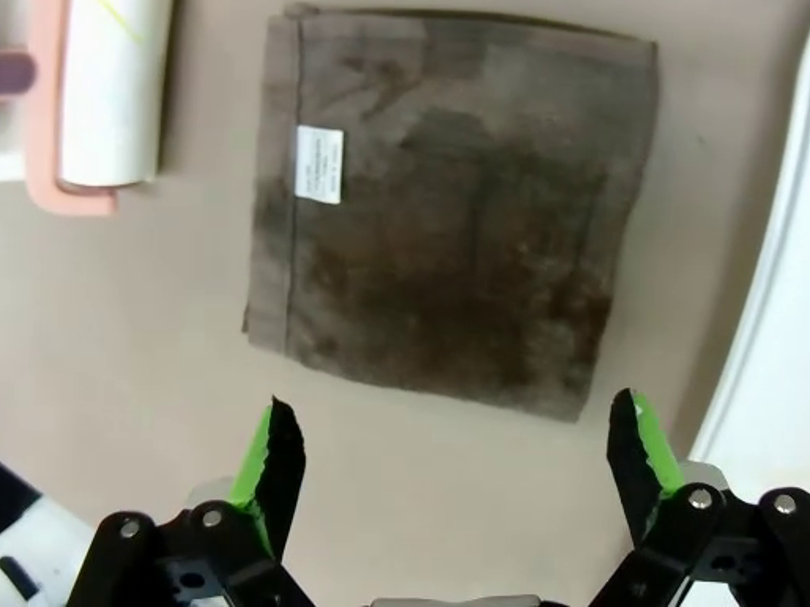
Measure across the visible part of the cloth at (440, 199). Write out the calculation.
Real size ~ 16.0 cm
Opposite edges: (258, 165), (625, 234)
Size in pixels = sqrt((625 - 258)**2 + (234 - 165)**2) = 373 px
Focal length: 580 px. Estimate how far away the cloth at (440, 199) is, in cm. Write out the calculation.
Depth = focal length * real size / size in pixels = 580 * 16.0 / 373 = 24.9 cm
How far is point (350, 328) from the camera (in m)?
0.258
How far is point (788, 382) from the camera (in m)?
0.213
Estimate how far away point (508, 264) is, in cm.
23.1
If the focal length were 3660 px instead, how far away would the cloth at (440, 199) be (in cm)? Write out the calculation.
Depth = focal length * real size / size in pixels = 3660 * 16.0 / 373 = 157.0 cm
